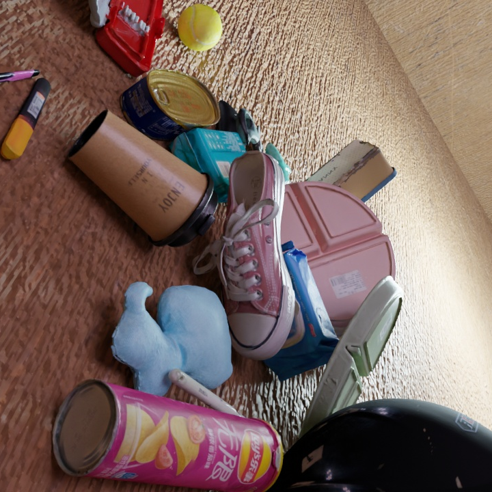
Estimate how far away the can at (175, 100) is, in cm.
77.0
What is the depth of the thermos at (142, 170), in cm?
62.7
